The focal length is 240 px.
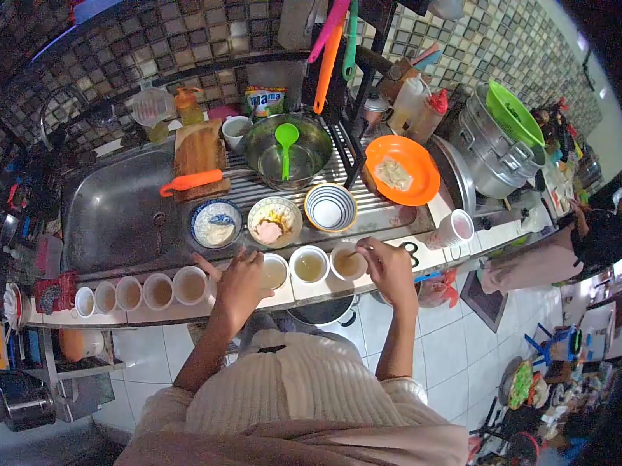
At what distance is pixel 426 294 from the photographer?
52.18 inches

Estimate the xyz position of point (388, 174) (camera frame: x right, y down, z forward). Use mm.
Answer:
(212, -156, 609)

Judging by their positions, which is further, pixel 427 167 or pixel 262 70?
pixel 427 167

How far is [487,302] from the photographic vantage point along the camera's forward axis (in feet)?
4.622

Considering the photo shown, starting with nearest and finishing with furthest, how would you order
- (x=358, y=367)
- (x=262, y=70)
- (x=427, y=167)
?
(x=358, y=367) → (x=262, y=70) → (x=427, y=167)

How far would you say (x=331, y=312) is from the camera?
1.188 m

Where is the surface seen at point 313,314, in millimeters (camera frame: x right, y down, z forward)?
(22, 428, 1211)

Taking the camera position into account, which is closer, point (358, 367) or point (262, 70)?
point (358, 367)

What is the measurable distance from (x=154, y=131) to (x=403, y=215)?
754 mm

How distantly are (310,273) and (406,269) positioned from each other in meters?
0.190

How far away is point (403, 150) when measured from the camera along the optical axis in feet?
2.007

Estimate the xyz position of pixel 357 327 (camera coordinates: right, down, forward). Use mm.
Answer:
(285, 547, 1303)

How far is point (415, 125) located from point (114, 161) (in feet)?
3.225

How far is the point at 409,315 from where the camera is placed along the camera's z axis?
1.105 feet

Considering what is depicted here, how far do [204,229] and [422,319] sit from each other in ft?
4.591

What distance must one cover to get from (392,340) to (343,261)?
0.180 metres

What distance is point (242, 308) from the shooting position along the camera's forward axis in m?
0.297

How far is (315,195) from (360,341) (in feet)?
3.751

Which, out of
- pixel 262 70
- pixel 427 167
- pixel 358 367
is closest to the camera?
pixel 358 367

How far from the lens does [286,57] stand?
461 mm

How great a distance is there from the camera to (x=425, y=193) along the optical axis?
597 millimetres

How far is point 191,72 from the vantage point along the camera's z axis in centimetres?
46.7
